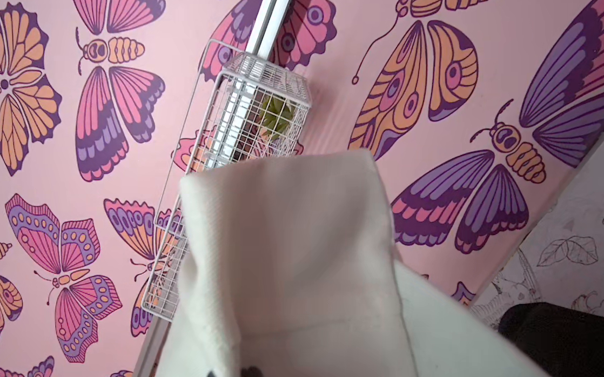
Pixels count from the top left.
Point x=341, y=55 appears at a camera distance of 47.4 centimetres.
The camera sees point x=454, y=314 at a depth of 12.9 centimetres.
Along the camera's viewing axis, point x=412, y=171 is 52.5 centimetres out.
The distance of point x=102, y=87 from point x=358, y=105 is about 35.9 centimetres.
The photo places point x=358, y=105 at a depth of 49.5 centimetres.
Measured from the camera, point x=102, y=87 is 47.9 centimetres away.
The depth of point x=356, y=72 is 48.1 centimetres.
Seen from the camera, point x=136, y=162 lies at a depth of 51.8 centimetres.
